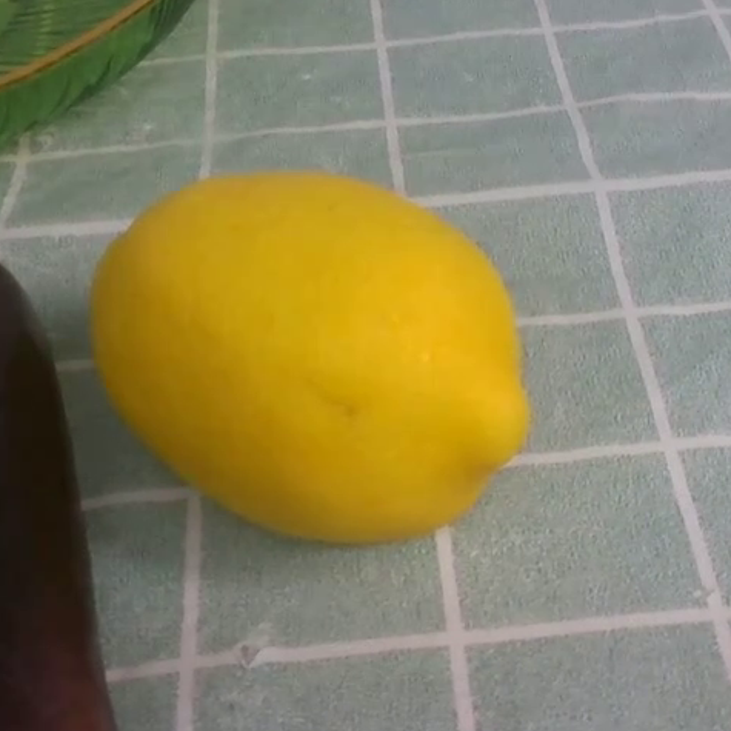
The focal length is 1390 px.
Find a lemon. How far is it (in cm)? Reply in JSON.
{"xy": [302, 305], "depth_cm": 23.7}
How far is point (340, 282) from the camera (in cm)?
23.9
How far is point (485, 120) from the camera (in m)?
0.371
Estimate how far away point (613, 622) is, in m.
0.258
